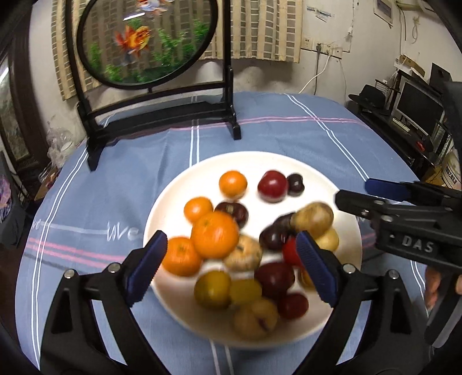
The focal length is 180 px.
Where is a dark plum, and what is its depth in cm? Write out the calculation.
Pixel: (295, 184)
Endpoints: (294, 173), (296, 196)
Size in pixels = sqrt((296 - 294)^2 + (196 - 173)^2) = 23 px
True size: about 3.1 cm
Distance from the camera = focal length * true size / size in pixels = 180 * 3.1 / 23 = 24.3 cm
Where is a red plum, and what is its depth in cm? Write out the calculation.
Pixel: (272, 185)
Endpoints: (264, 201), (282, 173)
Size in pixels = sqrt((282 - 264)^2 + (201 - 173)^2) = 33 px
True size: about 4.3 cm
Distance from the camera = focal length * true size / size in pixels = 180 * 4.3 / 33 = 23.5 cm
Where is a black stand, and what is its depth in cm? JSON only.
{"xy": [161, 115], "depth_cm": 35.9}
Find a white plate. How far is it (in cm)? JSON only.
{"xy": [315, 189], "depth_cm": 23.5}
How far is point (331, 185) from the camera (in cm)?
22.1
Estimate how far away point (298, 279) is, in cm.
16.4
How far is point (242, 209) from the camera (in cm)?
20.8
